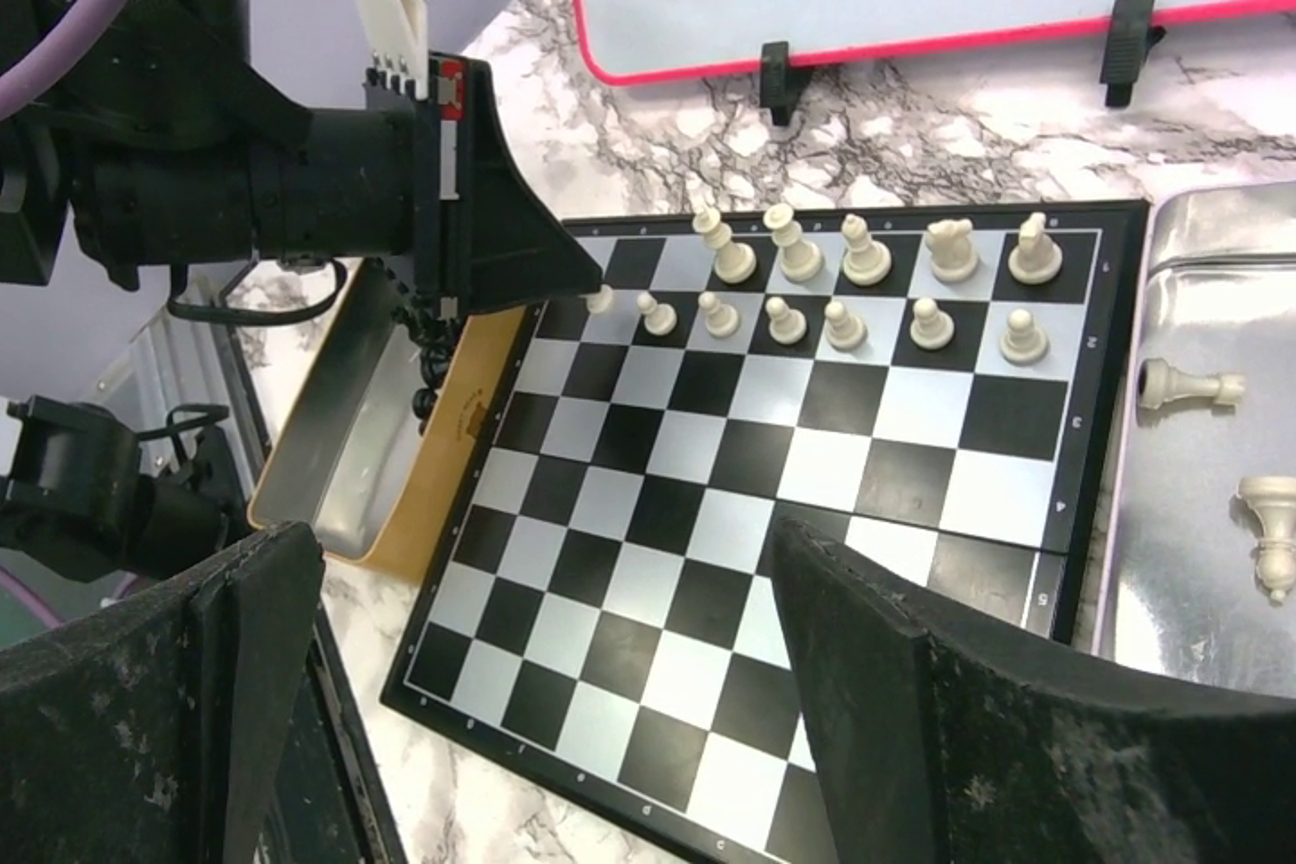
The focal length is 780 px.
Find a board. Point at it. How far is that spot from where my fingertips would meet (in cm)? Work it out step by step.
Where the fingertips would meet: pixel (541, 536), depth ≈ 14.9 cm
Board: pixel (594, 656), depth ≈ 33.8 cm
Forward = object depth − fingertip depth = 33.8 − 14.9 = 18.9 cm
Right of the fingertips ≈ 1.6 cm
Down from the fingertips ≈ 7.6 cm
Distance = √(forward² + right² + down²) = √(18.9² + 1.6² + 7.6²) = 20.4 cm
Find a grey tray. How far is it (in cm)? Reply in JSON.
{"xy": [1235, 292], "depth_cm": 27.5}
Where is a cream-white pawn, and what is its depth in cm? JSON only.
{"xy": [933, 328], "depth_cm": 30.5}
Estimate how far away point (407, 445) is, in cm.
47.4
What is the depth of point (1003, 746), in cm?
6.9
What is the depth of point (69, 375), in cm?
71.5
